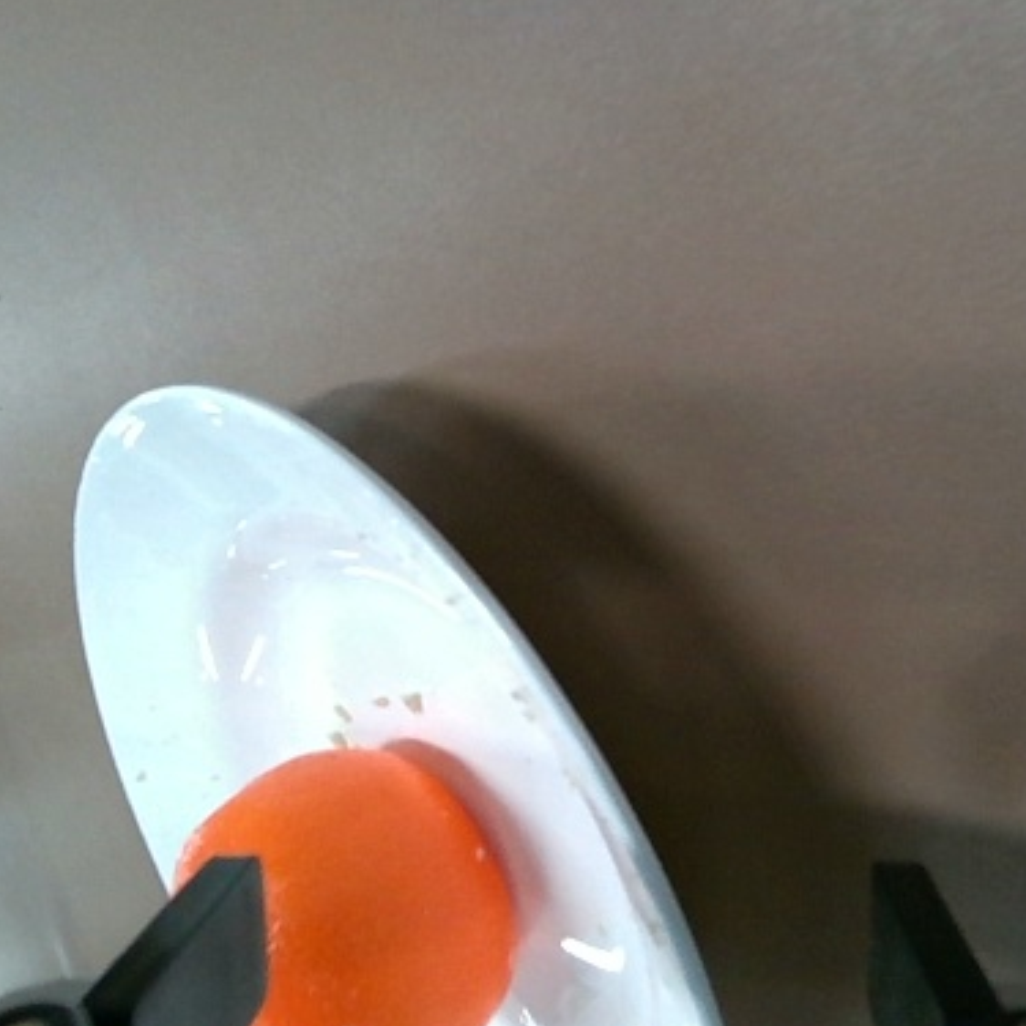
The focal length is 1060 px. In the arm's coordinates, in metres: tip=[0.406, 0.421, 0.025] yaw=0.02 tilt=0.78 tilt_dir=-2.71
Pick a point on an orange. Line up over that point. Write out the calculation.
Orange: pixel (387, 901)
Where the gripper would land: (707, 786)
Offset right in the image ≈ -0.049 m
Offset up in the image ≈ -0.030 m
Image right, in the arm's axes = (cos(yaw), sin(yaw)) = (cos(0.02), sin(0.02)) = (1.000, 0.020)
Image up, in the arm's axes = (-sin(yaw), cos(yaw)) = (-0.020, 1.000)
Move = offset right × image right + offset up × image up = -0.049 × (1.000, 0.020) + (-0.030) × (-0.020, 1.000) = (-0.048, -0.031) m
New position = tip + move = (0.406, 0.421) + (-0.048, -0.031) = (0.358, 0.390) m
Distance to move = √((-0.048)² + (-0.031)²) = 0.057 m
Lined up before the move (within 0.02 m)? 0.057 ≥ 0.02, so no
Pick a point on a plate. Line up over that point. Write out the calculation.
Plate: pixel (277, 614)
Where the gripper would land: (707, 786)
Offset right in the image ≈ -0.127 m
Offset up in the image ≈ -0.007 m, after correcting for the viewing angle (in raw pixels, the point is above the landing spot)
Image right, in the arm's axes = (cos(yaw), sin(yaw)) = (cos(0.02), sin(0.02)) = (1.000, 0.020)
Image up, in the arm's axes = (-sin(yaw), cos(yaw)) = (-0.020, 1.000)
Move = offset right × image right + offset up × image up = -0.127 × (1.000, 0.020) + (-0.007) × (-0.020, 1.000) = (-0.127, -0.010) m
New position = tip + move = (0.406, 0.421) + (-0.127, -0.010) = (0.279, 0.411) m
Distance to move = √((-0.127)² + (-0.010)²) = 0.127 m
Lined up before the move (within 0.02 m)? 0.127 ≥ 0.02, so no
